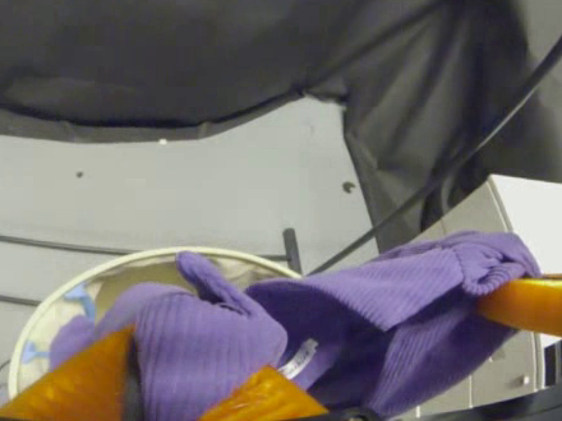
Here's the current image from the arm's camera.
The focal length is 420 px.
For this image, determine the depth of the rack seen at (116, 248). Round it. 38 in
Does the camera see pixel (205, 334) from a shorter distance than pixel (388, 160)? yes
How far away from the viewer does pixel (230, 206) sit? Round it. 46 in
Is the distance from the camera to pixel (337, 46) smaller than the distance from the camera to pixel (27, 177)? no
Pixel (377, 221) and pixel (10, 341): which one is nearer to the camera? pixel (10, 341)
How far do you reckon pixel (377, 221) is from the rack seen at (116, 248)? Round it. 31 in
Straight-line distance, pixel (230, 206) to pixel (27, 177)? Round it. 23 in
How distant is pixel (10, 341) from pixel (388, 160)? Round it. 49 in
